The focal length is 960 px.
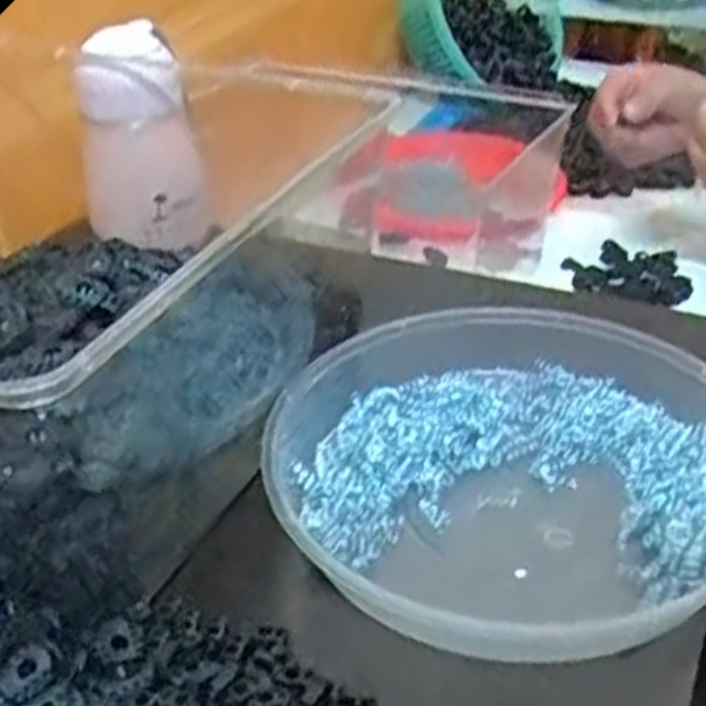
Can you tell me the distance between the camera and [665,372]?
0.507 meters

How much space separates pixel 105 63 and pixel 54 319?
24.2 cm

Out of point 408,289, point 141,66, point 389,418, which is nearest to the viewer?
point 389,418

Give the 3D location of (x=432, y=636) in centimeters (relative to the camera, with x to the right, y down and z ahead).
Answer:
(3.2, 11.4, 38.1)

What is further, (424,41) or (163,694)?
(424,41)

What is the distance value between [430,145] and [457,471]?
2.364 feet

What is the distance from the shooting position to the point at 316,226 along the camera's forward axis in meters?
0.718

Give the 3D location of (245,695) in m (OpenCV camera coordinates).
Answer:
(-0.041, 0.131, 0.364)

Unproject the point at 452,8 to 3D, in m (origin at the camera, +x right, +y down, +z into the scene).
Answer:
(0.128, -0.437, 1.255)

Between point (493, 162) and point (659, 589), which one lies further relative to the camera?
point (493, 162)

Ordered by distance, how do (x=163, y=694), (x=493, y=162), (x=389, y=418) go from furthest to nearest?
(x=493, y=162) → (x=389, y=418) → (x=163, y=694)

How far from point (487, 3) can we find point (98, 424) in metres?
1.006

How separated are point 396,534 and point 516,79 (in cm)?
88.5

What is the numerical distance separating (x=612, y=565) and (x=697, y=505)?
0.167 feet

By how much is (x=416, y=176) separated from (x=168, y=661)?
2.319 feet

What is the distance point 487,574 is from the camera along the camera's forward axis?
1.388 feet

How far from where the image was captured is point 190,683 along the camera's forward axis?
370 mm

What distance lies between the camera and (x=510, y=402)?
0.513 meters

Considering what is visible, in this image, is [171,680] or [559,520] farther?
[559,520]

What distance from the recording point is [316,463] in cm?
46.8

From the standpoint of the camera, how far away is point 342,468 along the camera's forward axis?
1.542 ft

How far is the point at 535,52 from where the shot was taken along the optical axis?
1.233 meters

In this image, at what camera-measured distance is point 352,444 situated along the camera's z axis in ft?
1.595
